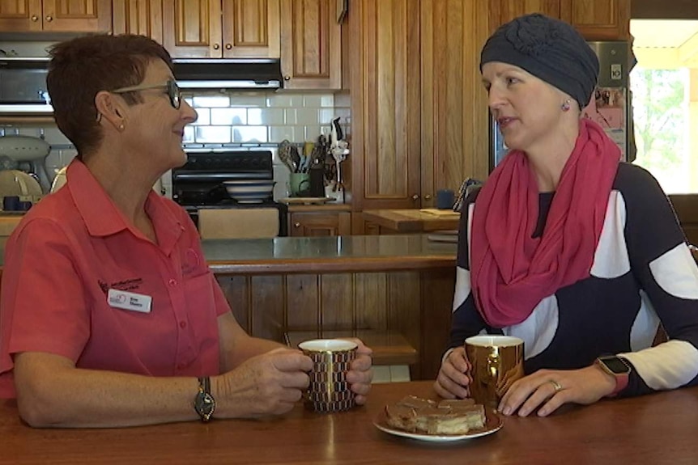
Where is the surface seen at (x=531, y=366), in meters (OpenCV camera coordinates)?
(0.34, 0.25, 1.68)

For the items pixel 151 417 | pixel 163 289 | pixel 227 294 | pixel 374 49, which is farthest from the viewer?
pixel 374 49

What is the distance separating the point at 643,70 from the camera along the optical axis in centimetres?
582

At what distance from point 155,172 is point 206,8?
13.4 ft

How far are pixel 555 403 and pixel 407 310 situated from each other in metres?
1.34

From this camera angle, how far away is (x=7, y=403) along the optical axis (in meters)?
1.41

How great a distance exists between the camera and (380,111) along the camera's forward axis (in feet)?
17.0

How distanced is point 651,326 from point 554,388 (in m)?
0.43

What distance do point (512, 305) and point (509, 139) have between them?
31cm

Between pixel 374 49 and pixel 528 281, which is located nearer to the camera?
pixel 528 281

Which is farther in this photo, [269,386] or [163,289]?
[163,289]

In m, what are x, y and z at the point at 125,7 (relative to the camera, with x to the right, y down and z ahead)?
(-1.36, -1.37, 5.44)

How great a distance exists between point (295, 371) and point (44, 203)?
52cm

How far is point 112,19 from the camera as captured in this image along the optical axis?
5461mm

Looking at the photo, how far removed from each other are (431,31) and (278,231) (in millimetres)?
1454

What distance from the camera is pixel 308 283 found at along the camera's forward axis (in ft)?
8.45

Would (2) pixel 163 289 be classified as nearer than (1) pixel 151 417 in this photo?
No

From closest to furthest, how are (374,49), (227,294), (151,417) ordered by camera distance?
(151,417) < (227,294) < (374,49)

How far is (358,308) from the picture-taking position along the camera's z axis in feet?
8.62

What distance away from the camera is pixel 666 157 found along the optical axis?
5.90 m

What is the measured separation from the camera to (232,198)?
17.9 feet

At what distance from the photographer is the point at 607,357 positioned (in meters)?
1.43

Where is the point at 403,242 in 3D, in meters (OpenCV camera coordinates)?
(0.18, 0.03, 2.89)
